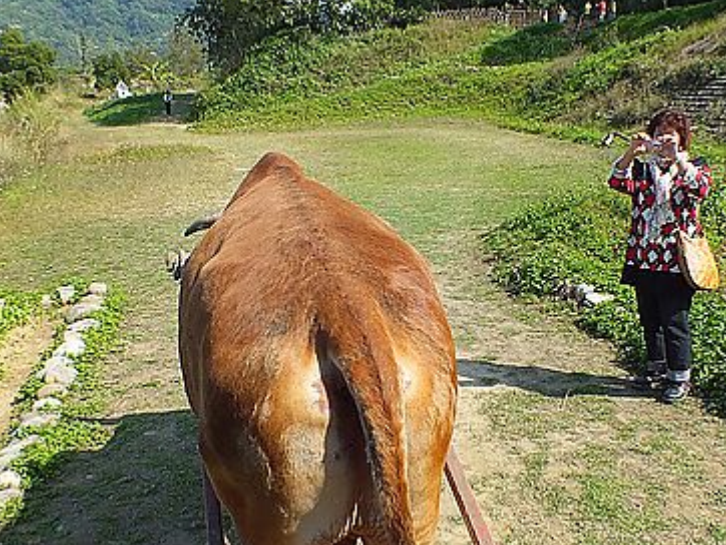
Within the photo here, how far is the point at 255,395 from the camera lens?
104 inches

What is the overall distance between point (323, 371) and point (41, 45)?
7655cm

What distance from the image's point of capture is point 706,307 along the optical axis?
6.76 metres

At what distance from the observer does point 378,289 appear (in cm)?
289

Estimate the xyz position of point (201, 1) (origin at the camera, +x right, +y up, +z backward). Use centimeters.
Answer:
(-806, 1370, -4367)

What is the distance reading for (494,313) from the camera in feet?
26.9

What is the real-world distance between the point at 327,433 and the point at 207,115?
3487 cm

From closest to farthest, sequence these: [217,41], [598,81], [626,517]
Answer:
[626,517]
[598,81]
[217,41]

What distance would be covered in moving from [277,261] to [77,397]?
437 centimetres

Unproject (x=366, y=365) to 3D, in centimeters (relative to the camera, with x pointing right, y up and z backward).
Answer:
(1, -28, -249)

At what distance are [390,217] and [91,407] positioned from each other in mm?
7292

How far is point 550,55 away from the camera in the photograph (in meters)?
32.3

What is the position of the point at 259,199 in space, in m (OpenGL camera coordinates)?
(-0.50, 0.35, -4.16)

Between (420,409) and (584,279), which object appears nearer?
(420,409)

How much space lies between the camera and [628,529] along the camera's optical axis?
14.4 feet

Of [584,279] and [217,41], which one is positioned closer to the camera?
[584,279]

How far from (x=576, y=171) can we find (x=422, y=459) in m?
14.3

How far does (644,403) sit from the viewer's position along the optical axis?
19.2 feet

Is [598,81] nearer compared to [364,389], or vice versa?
[364,389]

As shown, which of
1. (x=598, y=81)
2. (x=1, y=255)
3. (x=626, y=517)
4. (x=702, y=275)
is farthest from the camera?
(x=598, y=81)

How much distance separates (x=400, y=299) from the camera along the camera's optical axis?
2.90 meters

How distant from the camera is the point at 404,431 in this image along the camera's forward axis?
2.51 metres

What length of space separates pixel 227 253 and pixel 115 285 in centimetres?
715
